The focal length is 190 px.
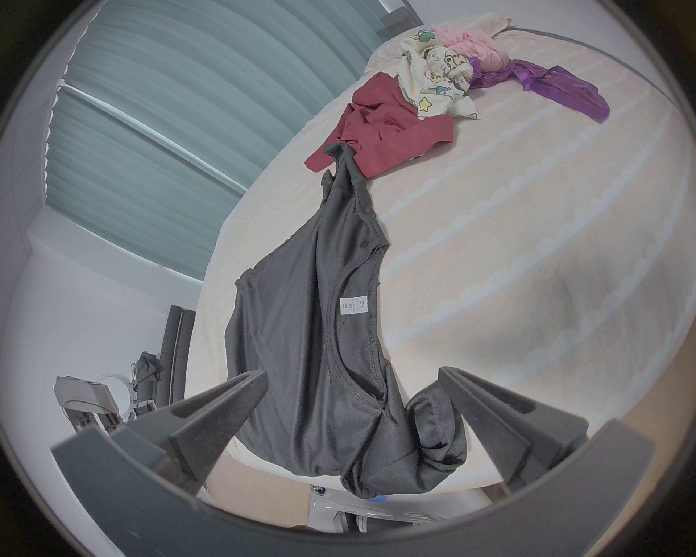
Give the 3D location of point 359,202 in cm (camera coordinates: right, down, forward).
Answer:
(1.9, -11.8, 27.4)

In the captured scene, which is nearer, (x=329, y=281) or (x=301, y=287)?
(x=329, y=281)

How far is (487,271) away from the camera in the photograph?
0.494ft

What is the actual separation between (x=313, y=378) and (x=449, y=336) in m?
0.17

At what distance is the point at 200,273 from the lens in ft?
7.05

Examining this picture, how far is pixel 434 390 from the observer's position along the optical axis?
0.442 ft

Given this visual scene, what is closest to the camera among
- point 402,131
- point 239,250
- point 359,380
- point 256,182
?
point 359,380

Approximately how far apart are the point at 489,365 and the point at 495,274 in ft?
0.26

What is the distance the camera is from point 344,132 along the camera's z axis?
30.8cm

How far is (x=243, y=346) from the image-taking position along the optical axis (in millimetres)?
374

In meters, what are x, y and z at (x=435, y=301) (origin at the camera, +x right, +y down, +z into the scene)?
(0.087, 0.022, 0.175)

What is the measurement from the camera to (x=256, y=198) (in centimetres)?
83.7

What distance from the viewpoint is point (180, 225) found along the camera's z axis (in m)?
1.51

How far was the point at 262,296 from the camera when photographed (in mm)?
390

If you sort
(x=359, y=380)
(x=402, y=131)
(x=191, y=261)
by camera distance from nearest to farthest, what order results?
1. (x=359, y=380)
2. (x=402, y=131)
3. (x=191, y=261)

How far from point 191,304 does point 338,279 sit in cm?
267.5

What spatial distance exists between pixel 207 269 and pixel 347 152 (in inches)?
48.87

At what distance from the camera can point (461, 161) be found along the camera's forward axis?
0.662 feet

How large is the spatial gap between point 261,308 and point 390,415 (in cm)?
32.5

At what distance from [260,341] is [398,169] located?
39.2 centimetres

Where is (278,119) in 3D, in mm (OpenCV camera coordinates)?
(-502, -1175, 1069)

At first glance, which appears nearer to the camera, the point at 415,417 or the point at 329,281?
the point at 415,417

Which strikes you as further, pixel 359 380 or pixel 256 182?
pixel 256 182
